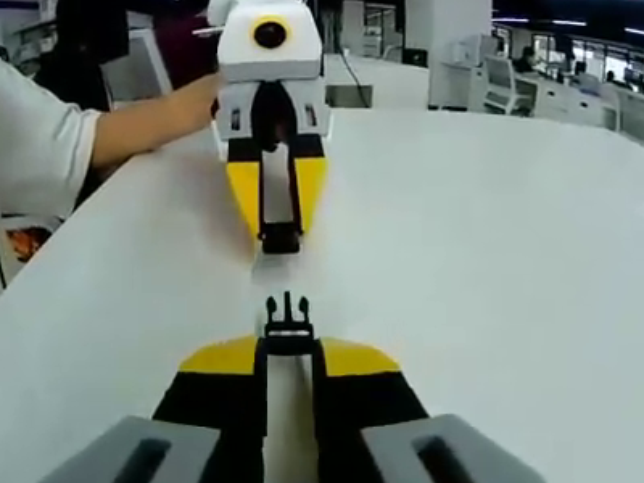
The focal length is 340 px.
what depth is the surface at 433,190 at
Report lengths in cm. Leave out the unit.

30.3

I need the actual distance from the surface at 538,284 to the surface at 433,190, not the on-screen one. Report lengths in cm. Leave out the unit.

14.4

Determine whether the surface at 514,49 is positioned at a distance of less than 200 cm from the camera. Return a boolean.

False

Please report the distance between the lens and the surface at 557,203. Report lengths in cm. Leave out the unit.

28.1

Measure how far the surface at 557,203 and the surface at 110,132 are from each other. Report lengths in cm. Leave out the unit.

51.8

What is the true 3D distance from the surface at 514,49 to the surface at 61,119 (cm)? Leave out the unit.

641.6

